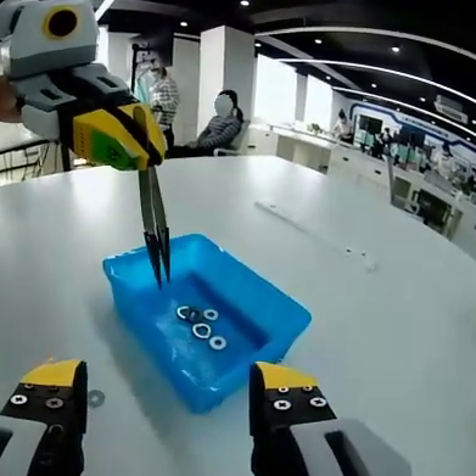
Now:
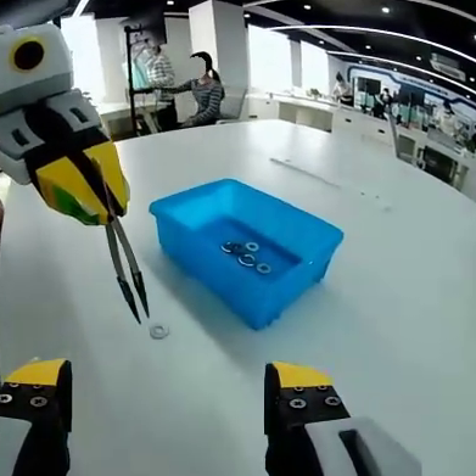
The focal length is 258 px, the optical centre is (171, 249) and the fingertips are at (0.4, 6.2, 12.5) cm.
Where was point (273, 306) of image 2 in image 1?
[218, 391]
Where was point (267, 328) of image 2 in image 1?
[208, 411]
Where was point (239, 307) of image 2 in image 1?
[181, 386]
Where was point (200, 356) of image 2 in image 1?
[132, 433]
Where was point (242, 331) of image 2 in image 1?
[182, 412]
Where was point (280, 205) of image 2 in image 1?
[247, 273]
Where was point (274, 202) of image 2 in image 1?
[241, 269]
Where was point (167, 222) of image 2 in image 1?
[119, 282]
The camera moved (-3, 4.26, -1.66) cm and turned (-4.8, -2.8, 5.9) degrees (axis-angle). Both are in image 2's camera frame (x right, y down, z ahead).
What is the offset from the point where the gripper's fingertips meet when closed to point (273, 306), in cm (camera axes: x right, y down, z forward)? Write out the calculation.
Same point in image 1: (218, 391)
Lens distortion: too large to triangulate
Estimated depth ≈ 17.1 cm
Right of the camera ≈ 7.3 cm
Down from the camera ≈ 4.1 cm
Offset = (right, down, depth) - fingertips = (7.3, 4.1, 17.1) - (0.4, 6.2, 12.5) = (6.9, -2.1, 4.6) cm
Between the fingers? no
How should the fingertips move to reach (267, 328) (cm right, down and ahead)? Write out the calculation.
Same point in image 1: (208, 411)
Lens distortion: too large to triangulate
Estimated depth ≈ 19.2 cm
Right of the camera ≈ 7.8 cm
Down from the camera ≈ 6.4 cm
Offset = (right, down, depth) - fingertips = (7.8, 6.4, 19.2) - (0.4, 6.2, 12.5) = (7.4, 0.2, 6.7) cm
Between the fingers? no
